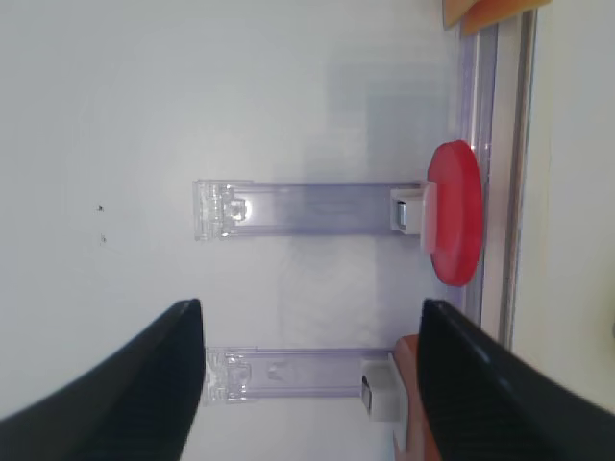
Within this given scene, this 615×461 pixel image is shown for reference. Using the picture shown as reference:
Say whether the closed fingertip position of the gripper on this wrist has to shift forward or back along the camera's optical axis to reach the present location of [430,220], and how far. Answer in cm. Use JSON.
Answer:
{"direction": "forward", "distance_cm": 13.5}

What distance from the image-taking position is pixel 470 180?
22.3cm

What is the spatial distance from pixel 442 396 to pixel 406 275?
21.5cm

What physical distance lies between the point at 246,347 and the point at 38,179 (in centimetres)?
17.3

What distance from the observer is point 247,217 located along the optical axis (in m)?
0.306

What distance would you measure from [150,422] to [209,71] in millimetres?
243

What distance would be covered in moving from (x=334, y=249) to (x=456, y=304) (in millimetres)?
91

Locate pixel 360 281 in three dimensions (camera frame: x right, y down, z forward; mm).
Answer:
(35, 48, 314)

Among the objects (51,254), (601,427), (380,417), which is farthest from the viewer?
(51,254)

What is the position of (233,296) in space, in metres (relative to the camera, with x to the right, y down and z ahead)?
(-0.050, 0.058, 0.315)

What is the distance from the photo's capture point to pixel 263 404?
1.074ft

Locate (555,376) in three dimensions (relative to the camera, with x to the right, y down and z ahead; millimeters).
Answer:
(170, 115, 327)

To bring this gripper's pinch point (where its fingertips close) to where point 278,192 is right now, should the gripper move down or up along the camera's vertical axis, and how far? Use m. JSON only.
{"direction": "up", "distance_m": 0.039}

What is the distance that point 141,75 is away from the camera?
0.958 ft

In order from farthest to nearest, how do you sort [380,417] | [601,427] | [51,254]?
[51,254] → [380,417] → [601,427]

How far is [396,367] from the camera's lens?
29.3 cm

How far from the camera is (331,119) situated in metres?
0.297

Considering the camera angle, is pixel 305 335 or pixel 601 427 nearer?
pixel 601 427

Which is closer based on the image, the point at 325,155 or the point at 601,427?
the point at 601,427

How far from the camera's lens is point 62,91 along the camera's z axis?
0.293 meters

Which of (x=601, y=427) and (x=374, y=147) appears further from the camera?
(x=374, y=147)

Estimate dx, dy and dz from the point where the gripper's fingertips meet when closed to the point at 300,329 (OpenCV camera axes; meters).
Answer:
(-0.007, 0.054, 0.198)

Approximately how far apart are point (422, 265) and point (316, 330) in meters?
0.084

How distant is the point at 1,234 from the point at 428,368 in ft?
0.987

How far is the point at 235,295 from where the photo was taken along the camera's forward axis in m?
0.315

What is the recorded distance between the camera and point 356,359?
0.323m

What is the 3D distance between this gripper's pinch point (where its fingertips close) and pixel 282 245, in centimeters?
18.9
